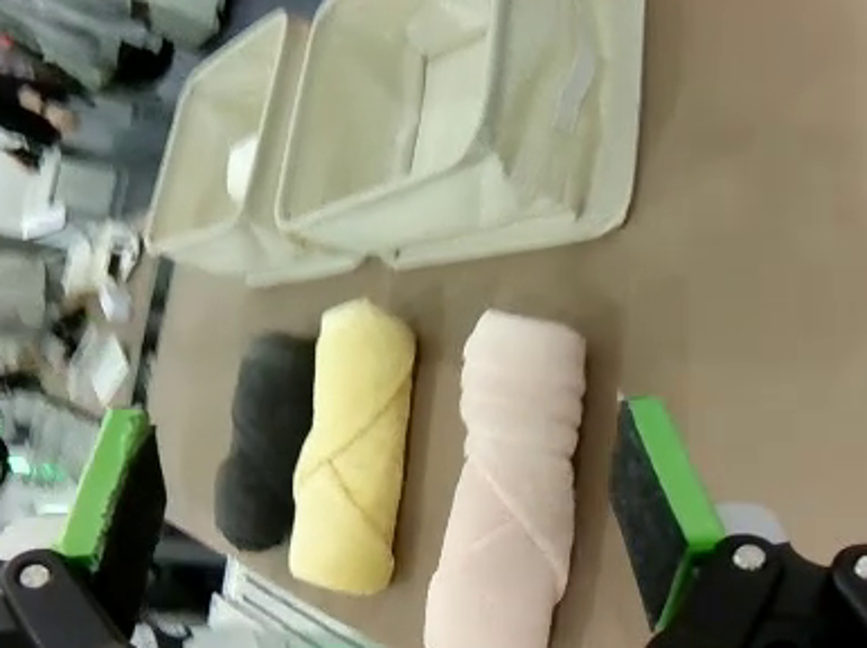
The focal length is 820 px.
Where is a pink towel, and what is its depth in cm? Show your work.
Location: (505, 491)
Opposite edges: (456, 488), (572, 505)
Size in the image = sqrt((572 - 456)^2 + (505 - 488)^2) = 117 px
Actual size: about 6.9 cm
Depth = focal length * actual size / size in the image = 820 * 6.9 / 117 = 48.4 cm
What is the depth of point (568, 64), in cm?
49.0
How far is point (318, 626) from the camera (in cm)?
89.3
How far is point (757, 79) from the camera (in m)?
0.45
